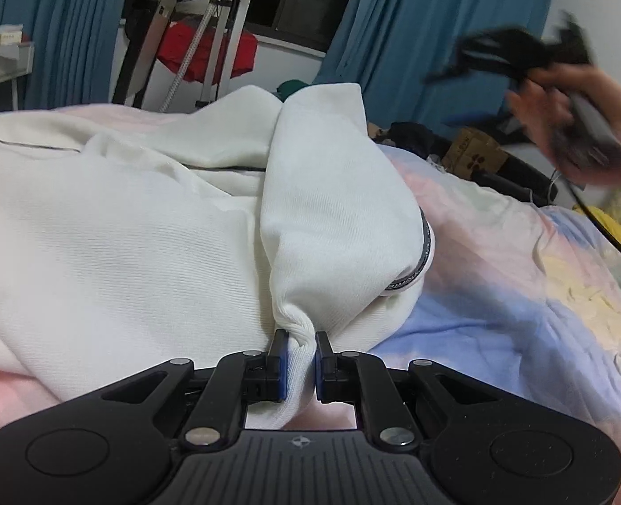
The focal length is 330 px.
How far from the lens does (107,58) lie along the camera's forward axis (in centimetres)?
131.1

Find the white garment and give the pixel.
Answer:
(120, 262)

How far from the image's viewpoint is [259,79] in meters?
1.611

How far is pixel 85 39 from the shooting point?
119.5cm

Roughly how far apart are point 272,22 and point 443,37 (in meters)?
1.001

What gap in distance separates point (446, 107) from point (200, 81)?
1.425m

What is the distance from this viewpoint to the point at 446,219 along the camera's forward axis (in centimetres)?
52.7

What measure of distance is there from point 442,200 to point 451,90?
5.116ft

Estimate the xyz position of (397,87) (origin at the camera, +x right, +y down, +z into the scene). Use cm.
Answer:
(50.3, -94.9, 170.2)

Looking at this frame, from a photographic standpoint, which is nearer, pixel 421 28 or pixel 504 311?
pixel 504 311

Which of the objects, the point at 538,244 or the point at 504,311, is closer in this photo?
the point at 504,311

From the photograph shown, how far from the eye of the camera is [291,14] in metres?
1.550

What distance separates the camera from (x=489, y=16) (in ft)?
4.701

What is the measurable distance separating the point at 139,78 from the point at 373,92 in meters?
1.238

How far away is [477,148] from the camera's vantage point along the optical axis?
1.660m

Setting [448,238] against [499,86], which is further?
[499,86]

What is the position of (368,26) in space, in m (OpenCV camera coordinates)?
(0.315, -1.210, 1.460)

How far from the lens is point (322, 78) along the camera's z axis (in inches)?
63.89

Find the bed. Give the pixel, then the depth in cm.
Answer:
(520, 270), 49.2 cm
